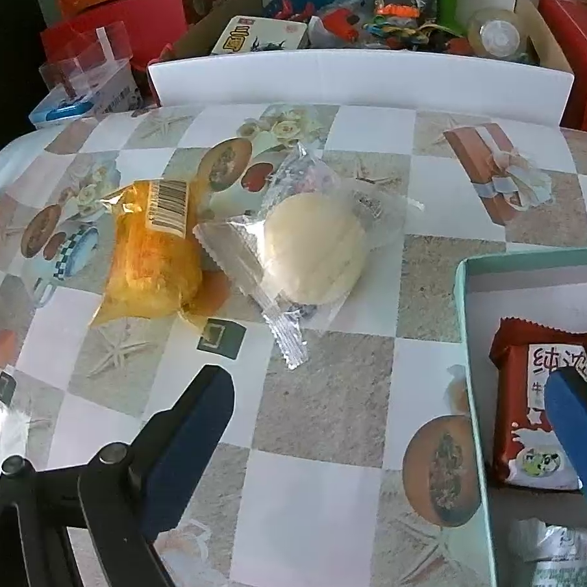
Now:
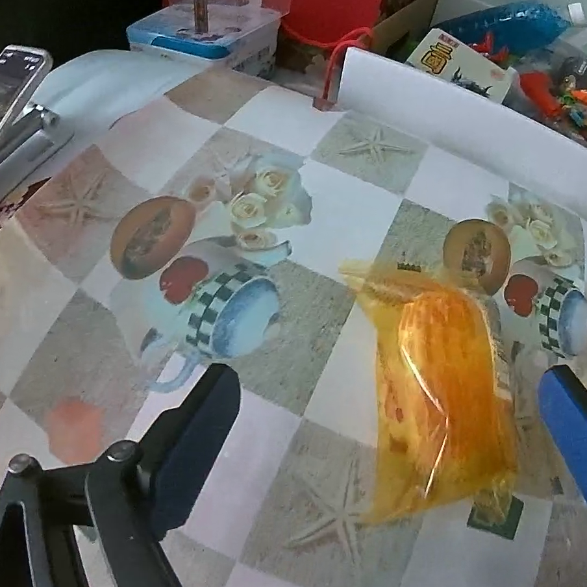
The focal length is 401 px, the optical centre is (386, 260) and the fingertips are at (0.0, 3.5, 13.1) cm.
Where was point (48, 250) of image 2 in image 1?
out of view
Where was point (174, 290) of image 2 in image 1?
[49, 253]
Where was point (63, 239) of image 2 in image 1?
out of view
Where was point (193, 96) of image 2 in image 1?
[61, 143]
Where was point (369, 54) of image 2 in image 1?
[162, 64]
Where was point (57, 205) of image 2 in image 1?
out of view
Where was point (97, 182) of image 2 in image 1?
[11, 214]
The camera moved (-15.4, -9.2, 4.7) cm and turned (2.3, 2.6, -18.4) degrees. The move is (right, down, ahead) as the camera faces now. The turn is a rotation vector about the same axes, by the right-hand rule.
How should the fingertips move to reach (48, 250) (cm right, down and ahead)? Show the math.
Same point in image 1: out of view, so can't triangulate
Depth: about 14.5 cm
Right of the camera: about -16.7 cm
Down from the camera: about -0.5 cm
Offset = (right, down, depth) - fingertips = (-16.7, -0.5, 14.5) - (0.0, 3.5, 13.1) = (-16.7, -4.0, 1.4) cm
If I closed now, would that point be between the fingertips? no
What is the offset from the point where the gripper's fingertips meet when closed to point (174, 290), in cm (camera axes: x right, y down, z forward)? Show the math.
Same point in image 1: (49, 253)
Lens distortion: too large to triangulate
Depth: about 16.5 cm
Right of the camera: about -9.7 cm
Down from the camera: about 1.4 cm
Offset = (right, down, depth) - fingertips = (-9.7, 1.4, 16.5) - (0.0, 3.5, 13.1) = (-9.7, -2.1, 3.4) cm
If I closed now, would that point be between the fingertips? no
